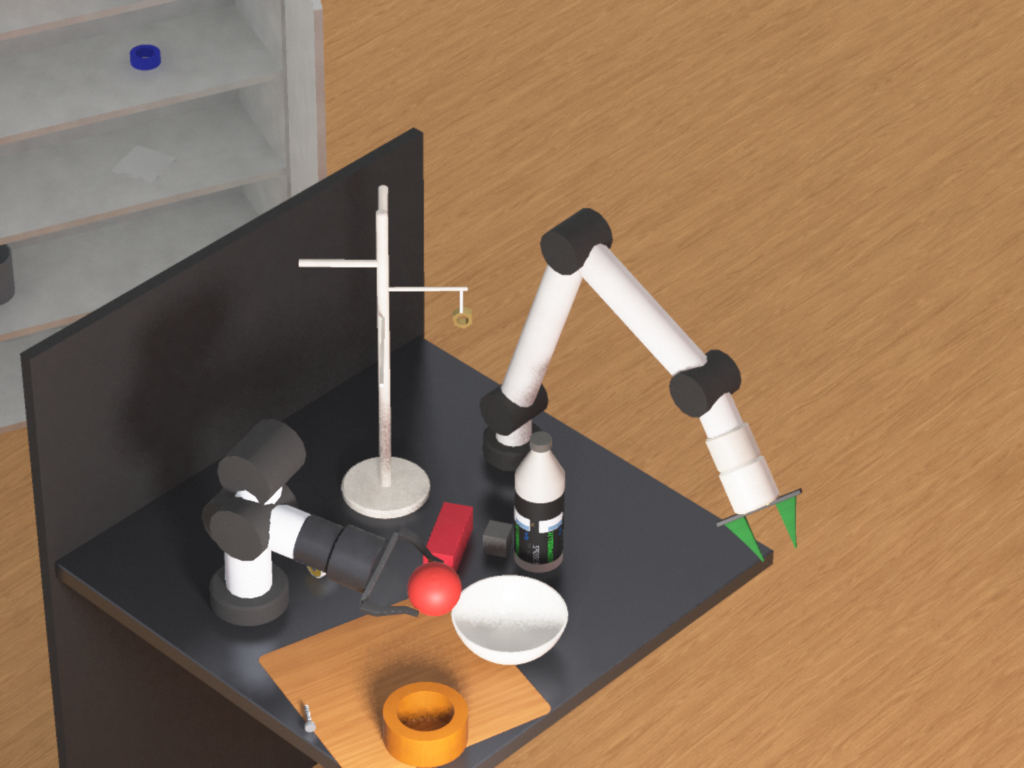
depth to the bottle near <539, 508>: 4.93 m
farther item, pixel <432, 321> vs the block near <451, 533>: pixel <432, 321>
depth margin pixel <698, 458> over pixel <363, 467>: 1.19 m
distance from camera to pixel <512, 126>: 7.14 m
camera range to pixel <367, 502>: 5.10 m
pixel <722, 25> distance from viewpoint: 7.44 m
distance from camera to pixel <124, 342>: 4.91 m
spatial distance the block near <451, 533> to the bottle near <539, 508>: 0.15 m
